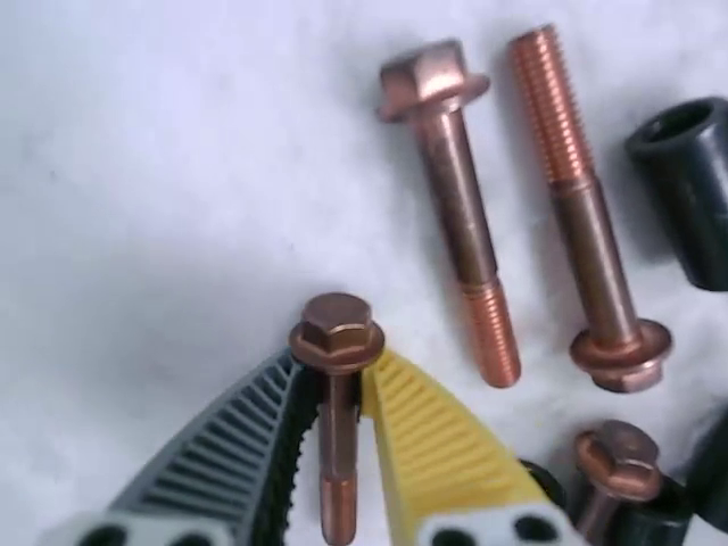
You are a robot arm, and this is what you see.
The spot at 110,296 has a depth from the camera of 123 mm.
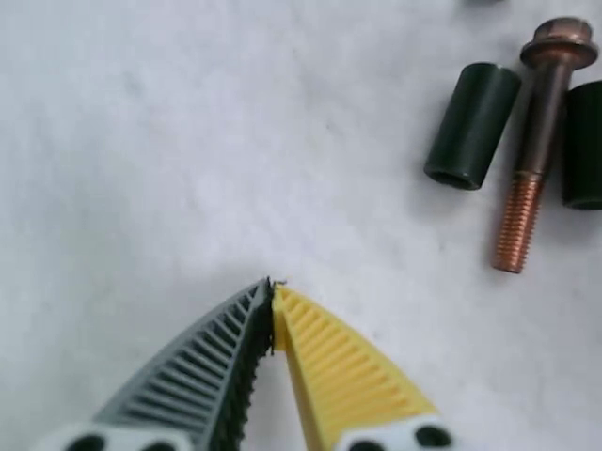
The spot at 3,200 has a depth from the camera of 169 mm.
